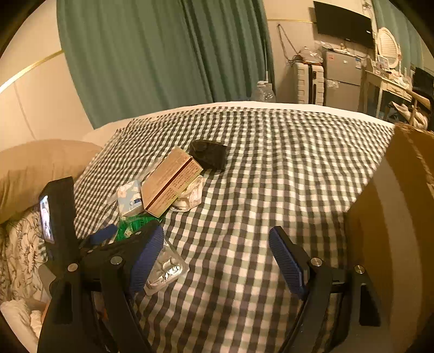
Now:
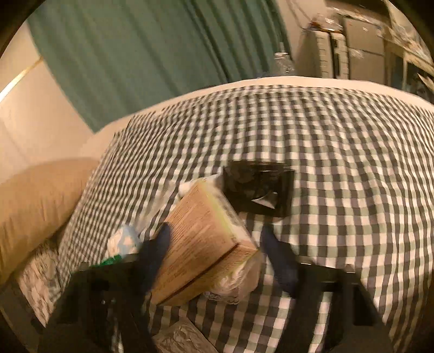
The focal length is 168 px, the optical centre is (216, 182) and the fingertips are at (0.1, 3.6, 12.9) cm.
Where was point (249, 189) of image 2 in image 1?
[203, 154]
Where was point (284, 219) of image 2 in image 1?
[221, 173]
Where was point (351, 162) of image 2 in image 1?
[269, 148]
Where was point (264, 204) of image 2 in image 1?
[209, 163]
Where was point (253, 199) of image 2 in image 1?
[204, 160]
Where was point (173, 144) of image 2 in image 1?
[163, 138]
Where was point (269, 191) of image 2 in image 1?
[213, 155]
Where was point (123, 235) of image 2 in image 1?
[133, 185]
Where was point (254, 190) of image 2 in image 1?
[205, 155]
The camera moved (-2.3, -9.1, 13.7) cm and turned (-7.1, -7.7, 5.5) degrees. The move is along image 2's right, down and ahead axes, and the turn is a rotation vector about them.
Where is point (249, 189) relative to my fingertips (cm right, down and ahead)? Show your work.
Match in image 1: (203, 154)
Lens distortion: small
Corrected for the turn = (203, 154) rotated by (7.1, 7.7, -5.5) degrees = (222, 132)
Parallax in y = 132 − 189 = -57 px
Pixels from centre = 132 − 182 = -50 px
Depth = (focal length × move down − pixels from centre × move ahead) ÷ parallax = (168 × (-9.1) − (-50) × 13.7) ÷ (-57) = (-1528.8 − (-685)) ÷ (-57) = -843.8 ÷ (-57) = 14.8 cm
Right of the camera = (x − centre x) × depth ÷ focal length = (249 − 216) × 14.8 ÷ 168 = 2.9 cm
Down from the camera = (y − centre y) × depth ÷ focal length = (189 − 182) × 14.8 ÷ 168 = 0.6 cm
From the fingertips = (right, down, depth) − fingertips = (2.9, 0.6, 14.8) − (0.1, 3.6, 12.9) = (2.8, -3.0, 1.9) cm
Between the fingers? no
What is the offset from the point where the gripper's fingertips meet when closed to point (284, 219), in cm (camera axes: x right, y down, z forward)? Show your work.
Match in image 1: (221, 173)
Lens distortion: small
Corrected for the turn = (221, 173) rotated by (7.1, 7.7, -5.5) degrees = (242, 150)
Parallax in y = 150 − 219 = -69 px
Pixels from centre = 150 − 182 = -32 px
Depth = (focal length × move down − pixels from centre × move ahead) ÷ parallax = (168 × (-9.1) − (-32) × 13.7) ÷ (-69) = (-1528.8 − (-438.4)) ÷ (-69) = -1090.4 ÷ (-69) = 15.8 cm
Right of the camera ≈ 6.9 cm
Down from the camera ≈ 3.8 cm
From the fingertips = (right, down, depth) − fingertips = (6.9, 3.8, 15.8) − (0.1, 3.6, 12.9) = (6.8, 0.2, 2.9) cm
Between the fingers? no
